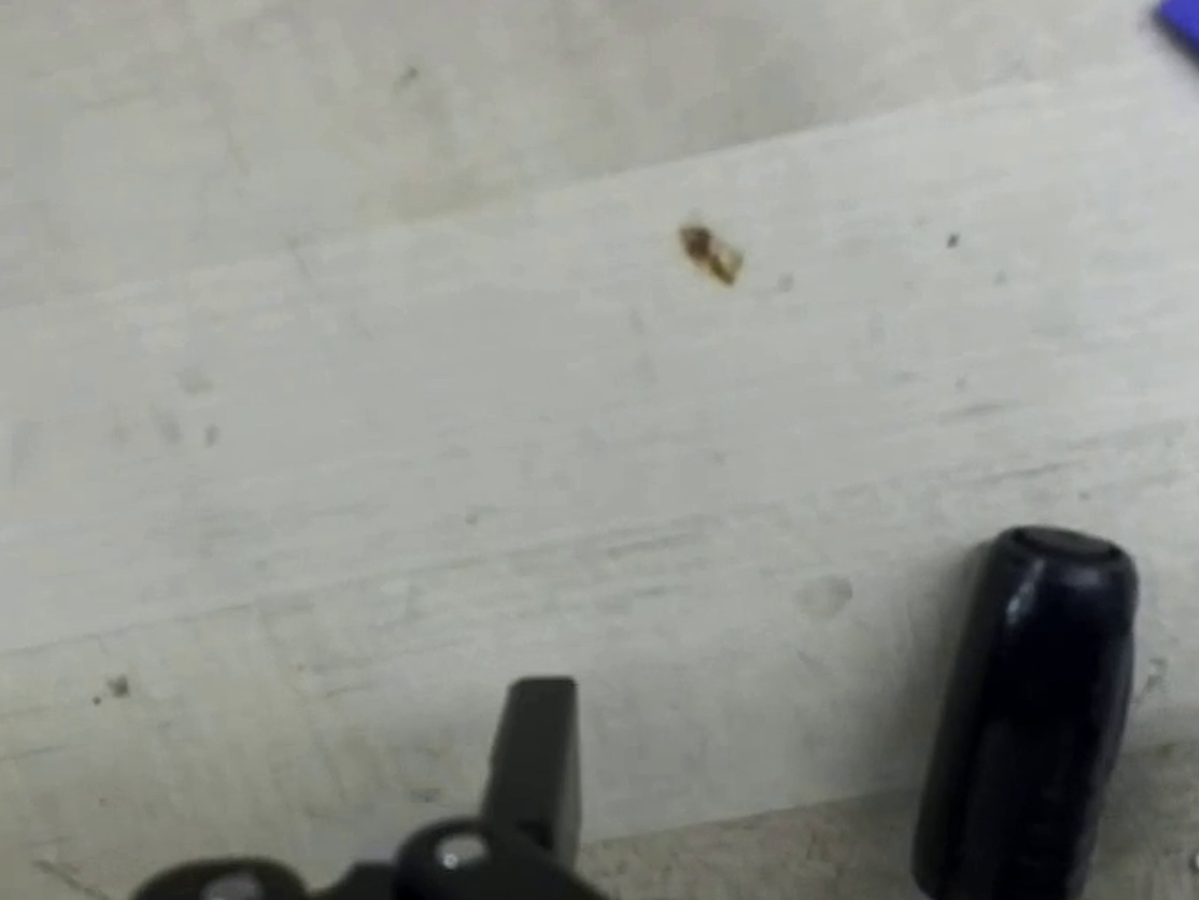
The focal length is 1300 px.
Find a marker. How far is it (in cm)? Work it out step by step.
Location: (1022, 769)
Edges: (932, 757), (1103, 797)
Apparent size = sqrt((1103 - 932)**2 + (797 - 757)**2) = 176 px
Real size ~ 2.2 cm
Depth = focal length * real size / apparent size = 1300 * 2.2 / 176 = 16.3 cm
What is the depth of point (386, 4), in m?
0.157
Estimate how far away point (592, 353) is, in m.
0.169
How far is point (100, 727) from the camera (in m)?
0.189
